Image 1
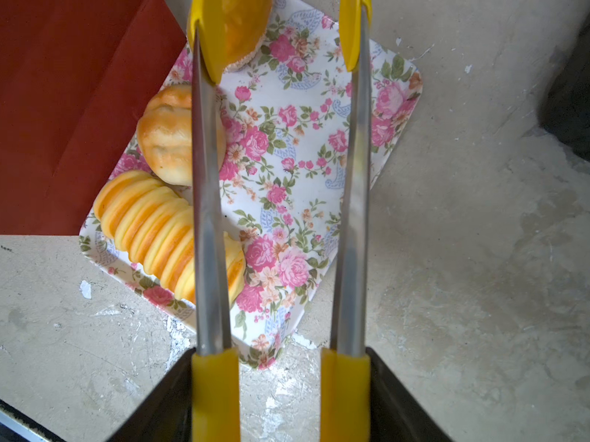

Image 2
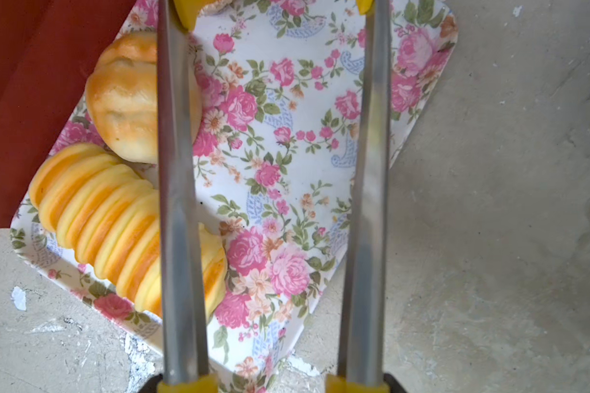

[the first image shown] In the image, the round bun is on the left.
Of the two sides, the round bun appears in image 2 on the left.
